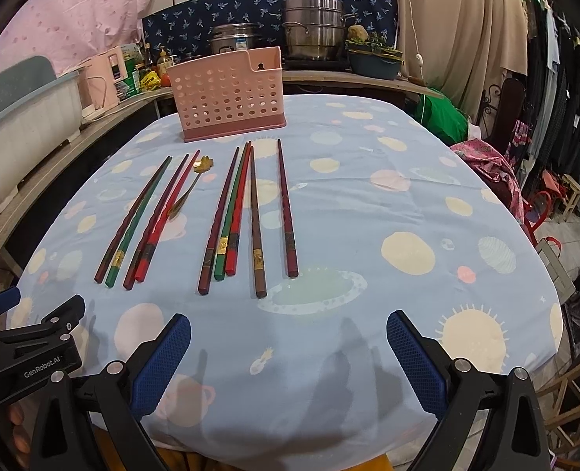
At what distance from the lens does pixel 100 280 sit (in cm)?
17.3

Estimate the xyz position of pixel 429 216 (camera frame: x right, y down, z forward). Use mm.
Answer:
(138, -21, 212)

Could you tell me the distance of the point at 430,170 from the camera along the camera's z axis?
0.277 m

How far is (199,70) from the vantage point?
0.969 ft

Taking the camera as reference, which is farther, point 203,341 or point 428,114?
point 428,114

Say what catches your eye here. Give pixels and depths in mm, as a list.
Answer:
- chopsticks (230, 216): 216 mm
- spoon (195, 181): 278 mm
- holder (230, 95): 334 mm

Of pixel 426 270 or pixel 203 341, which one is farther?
pixel 426 270

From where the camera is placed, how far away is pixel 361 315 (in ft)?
0.481

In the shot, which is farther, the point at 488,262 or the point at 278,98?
the point at 278,98

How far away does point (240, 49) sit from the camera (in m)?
0.832

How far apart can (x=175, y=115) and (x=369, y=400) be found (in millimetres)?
719

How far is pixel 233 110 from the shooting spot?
355 mm

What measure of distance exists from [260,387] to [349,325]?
0.219 feet

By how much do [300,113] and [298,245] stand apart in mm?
348

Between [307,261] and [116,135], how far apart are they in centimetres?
80.7

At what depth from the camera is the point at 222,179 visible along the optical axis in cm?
27.3

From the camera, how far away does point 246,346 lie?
0.136m

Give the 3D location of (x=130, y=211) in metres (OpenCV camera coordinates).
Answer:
(-0.190, -0.031, 0.244)
